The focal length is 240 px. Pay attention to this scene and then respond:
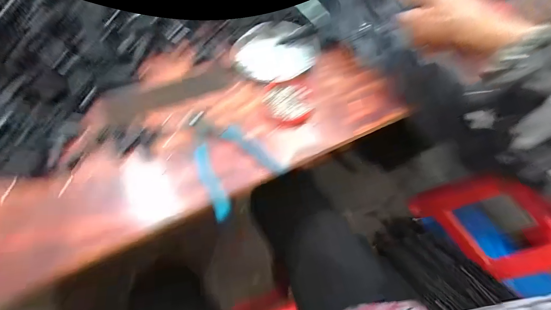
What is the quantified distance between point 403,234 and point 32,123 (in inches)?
44.88

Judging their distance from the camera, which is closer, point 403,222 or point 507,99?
point 507,99

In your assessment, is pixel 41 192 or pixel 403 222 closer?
pixel 41 192

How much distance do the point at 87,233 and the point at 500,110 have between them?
0.49 metres

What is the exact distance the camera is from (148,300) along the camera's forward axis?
0.55m

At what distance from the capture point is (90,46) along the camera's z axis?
37.9cm

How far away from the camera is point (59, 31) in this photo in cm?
37.1

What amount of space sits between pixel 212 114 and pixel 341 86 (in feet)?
0.74

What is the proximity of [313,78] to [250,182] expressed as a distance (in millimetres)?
221

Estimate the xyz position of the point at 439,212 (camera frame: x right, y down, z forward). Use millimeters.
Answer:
(702, 247, 1028)

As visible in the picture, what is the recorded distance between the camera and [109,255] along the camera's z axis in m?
0.25

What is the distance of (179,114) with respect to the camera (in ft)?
1.18

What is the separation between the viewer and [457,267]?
91.1 cm

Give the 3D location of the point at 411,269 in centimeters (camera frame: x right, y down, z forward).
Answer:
(53.6, 45.0, 94.8)

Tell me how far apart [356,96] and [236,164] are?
26.6cm

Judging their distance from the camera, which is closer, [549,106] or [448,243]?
[549,106]

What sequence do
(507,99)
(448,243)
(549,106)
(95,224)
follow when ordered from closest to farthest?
(549,106) → (507,99) → (95,224) → (448,243)

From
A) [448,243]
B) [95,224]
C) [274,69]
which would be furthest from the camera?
[448,243]

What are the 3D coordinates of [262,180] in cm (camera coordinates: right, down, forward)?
(-1.9, 3.6, 34.2)

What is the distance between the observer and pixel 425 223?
38.30 inches

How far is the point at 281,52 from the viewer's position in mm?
440

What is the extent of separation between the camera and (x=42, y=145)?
1.024 feet

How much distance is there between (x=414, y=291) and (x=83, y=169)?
3.663 feet
